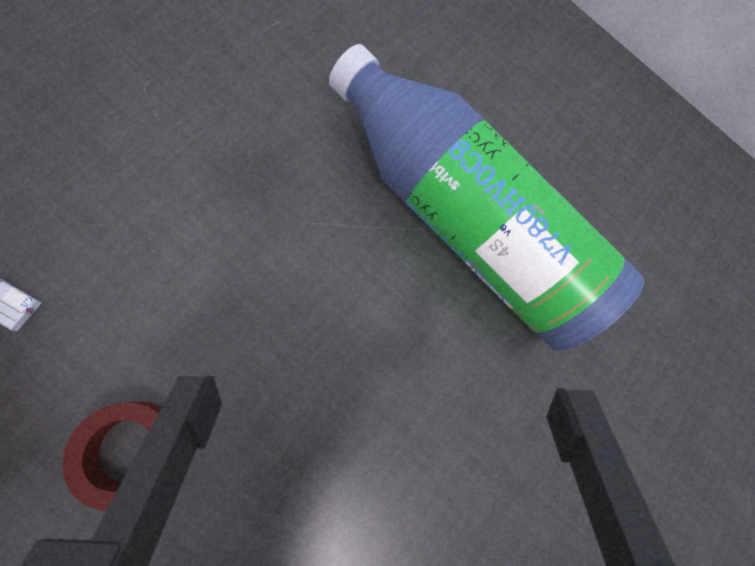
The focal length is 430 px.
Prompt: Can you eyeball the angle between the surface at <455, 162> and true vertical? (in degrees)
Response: 64

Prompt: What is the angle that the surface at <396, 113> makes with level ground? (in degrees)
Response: 40

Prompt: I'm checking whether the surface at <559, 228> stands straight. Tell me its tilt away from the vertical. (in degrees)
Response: 89

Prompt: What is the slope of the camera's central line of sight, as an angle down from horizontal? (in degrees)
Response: 73

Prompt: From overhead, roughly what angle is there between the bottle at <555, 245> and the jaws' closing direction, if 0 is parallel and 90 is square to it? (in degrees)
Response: 42

